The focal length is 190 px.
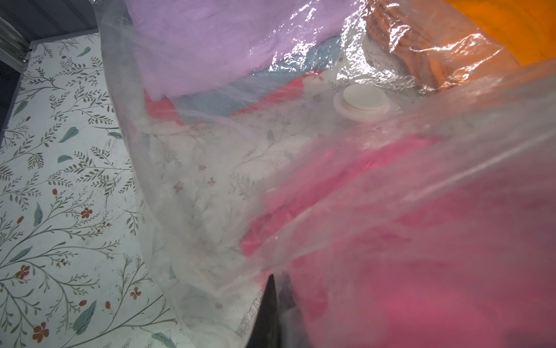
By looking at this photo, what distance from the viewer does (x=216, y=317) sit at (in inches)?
8.28

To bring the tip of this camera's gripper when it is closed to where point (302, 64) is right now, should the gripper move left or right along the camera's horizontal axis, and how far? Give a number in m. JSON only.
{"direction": "right", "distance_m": 0.030}

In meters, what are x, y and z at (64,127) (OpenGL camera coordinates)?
(-0.339, 0.068, -0.308)

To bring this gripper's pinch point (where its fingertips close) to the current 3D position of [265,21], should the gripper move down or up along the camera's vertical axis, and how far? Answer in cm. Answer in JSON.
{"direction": "up", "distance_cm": 20.8}

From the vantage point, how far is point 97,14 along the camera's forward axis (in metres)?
0.39

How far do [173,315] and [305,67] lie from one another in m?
0.31

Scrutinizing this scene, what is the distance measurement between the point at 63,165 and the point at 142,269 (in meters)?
0.20

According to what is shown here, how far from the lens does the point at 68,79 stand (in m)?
0.34

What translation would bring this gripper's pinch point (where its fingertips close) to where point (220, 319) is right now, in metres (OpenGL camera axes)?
(-0.062, -0.097, -0.114)

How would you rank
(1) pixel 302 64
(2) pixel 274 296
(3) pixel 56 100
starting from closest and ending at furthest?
(2) pixel 274 296 < (1) pixel 302 64 < (3) pixel 56 100

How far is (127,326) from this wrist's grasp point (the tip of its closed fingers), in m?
0.23

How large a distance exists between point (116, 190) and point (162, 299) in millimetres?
153

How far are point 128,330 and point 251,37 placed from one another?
0.33 metres

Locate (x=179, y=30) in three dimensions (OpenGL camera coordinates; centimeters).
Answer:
(-11.0, 15.0, -21.7)

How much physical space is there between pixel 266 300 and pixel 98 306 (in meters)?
0.27

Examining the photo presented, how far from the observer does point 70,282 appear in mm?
234

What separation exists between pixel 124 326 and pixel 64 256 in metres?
0.12

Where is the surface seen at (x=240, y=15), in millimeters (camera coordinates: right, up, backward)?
(-42, 165, -216)

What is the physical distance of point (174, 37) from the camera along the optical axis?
0.712 ft

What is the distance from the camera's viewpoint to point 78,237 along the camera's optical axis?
251 mm

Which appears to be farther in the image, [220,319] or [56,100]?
[56,100]

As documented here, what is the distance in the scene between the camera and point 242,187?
0.23 meters

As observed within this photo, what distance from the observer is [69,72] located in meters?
0.35

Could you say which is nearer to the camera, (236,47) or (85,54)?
(236,47)

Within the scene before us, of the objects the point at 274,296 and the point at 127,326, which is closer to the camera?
the point at 274,296

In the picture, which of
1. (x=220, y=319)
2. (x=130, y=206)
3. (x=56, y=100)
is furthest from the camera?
(x=56, y=100)

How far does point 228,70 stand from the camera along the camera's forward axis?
22.4cm
